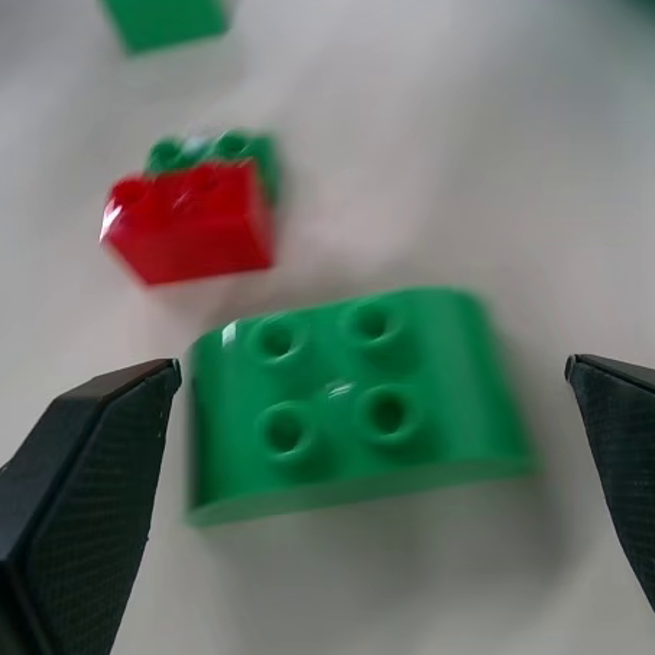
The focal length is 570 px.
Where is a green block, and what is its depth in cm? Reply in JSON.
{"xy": [372, 395], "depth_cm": 8.9}
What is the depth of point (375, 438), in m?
0.09
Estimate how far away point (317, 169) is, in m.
0.14
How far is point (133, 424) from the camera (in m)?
0.08
